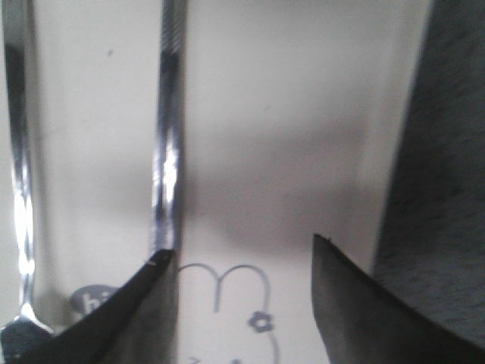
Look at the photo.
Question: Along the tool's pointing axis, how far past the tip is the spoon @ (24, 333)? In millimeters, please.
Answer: ~23 mm

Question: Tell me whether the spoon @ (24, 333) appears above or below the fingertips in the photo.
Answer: below

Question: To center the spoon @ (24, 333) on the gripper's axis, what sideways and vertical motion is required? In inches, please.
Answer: 3.6 in left, 1.8 in down

